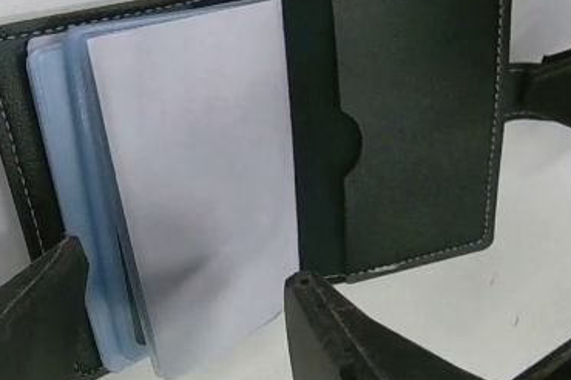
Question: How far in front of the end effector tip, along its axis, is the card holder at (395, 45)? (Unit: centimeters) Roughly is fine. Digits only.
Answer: 7

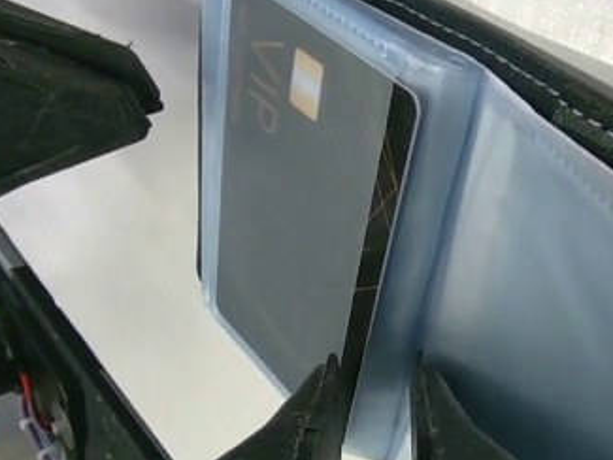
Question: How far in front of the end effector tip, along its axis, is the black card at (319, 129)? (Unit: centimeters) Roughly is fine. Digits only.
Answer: 3

